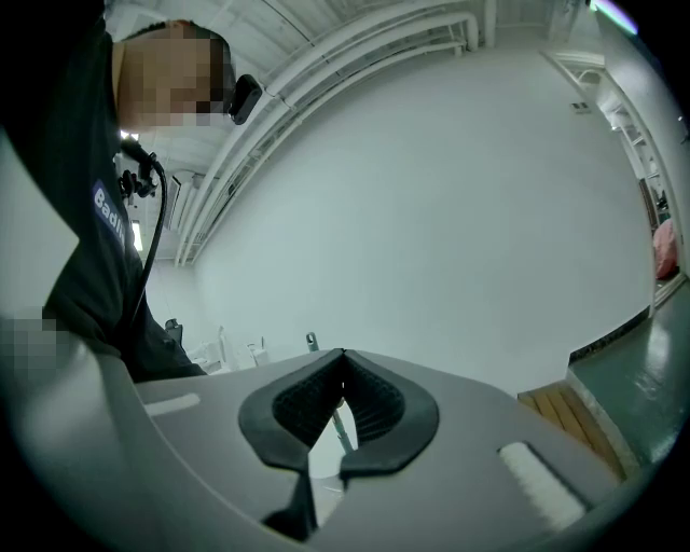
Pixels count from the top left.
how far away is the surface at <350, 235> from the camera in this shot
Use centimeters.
101.1 centimeters, roughly.
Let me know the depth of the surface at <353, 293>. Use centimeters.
103.3 centimeters from the camera.
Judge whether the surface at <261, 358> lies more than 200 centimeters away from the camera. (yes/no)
No.
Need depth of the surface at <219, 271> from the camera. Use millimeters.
The surface at <219, 271> sits about 2073 millimeters away.
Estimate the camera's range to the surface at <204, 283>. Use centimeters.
250.4 centimeters or so.
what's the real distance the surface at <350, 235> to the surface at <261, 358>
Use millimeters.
I'd say 1230 millimeters.
